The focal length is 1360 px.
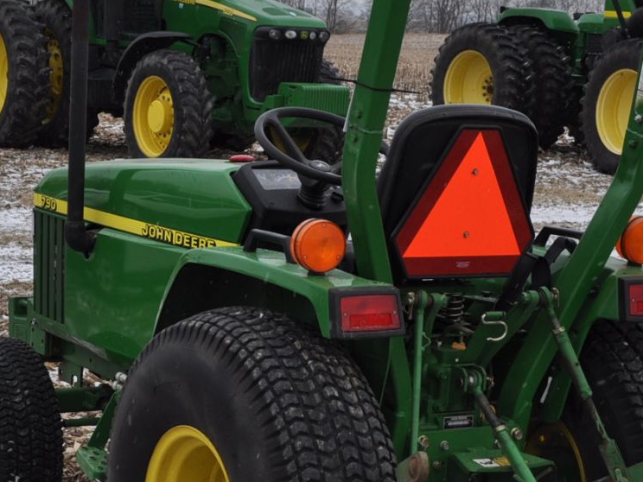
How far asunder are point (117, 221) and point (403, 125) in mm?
1278

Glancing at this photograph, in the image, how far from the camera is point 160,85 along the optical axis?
12.0m

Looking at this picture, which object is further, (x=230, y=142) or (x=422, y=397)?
(x=230, y=142)

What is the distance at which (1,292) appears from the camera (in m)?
7.64

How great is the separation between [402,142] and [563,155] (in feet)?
40.5

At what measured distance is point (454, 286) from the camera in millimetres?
3479

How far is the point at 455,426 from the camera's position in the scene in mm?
3423

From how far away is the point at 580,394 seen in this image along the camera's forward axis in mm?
3389

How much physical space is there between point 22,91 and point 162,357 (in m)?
9.79

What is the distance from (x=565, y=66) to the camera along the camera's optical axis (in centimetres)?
1485

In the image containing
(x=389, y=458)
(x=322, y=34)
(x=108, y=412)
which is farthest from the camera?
(x=322, y=34)

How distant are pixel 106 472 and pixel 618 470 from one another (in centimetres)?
140

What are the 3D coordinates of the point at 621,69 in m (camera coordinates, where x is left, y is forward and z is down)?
(-2.94, 13.75, -1.67)

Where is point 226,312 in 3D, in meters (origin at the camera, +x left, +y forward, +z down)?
(0.23, 3.29, 0.17)

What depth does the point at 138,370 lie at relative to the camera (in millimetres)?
3397

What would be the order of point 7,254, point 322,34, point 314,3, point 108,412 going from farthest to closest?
point 314,3, point 322,34, point 7,254, point 108,412

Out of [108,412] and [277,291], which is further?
[108,412]

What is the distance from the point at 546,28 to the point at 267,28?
4.27m

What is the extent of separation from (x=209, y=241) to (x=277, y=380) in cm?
84

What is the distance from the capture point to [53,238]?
4.65m

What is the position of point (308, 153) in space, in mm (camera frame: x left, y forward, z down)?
(92, 9629, -610)

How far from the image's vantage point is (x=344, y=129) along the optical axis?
3201 mm

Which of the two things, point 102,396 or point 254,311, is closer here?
point 254,311
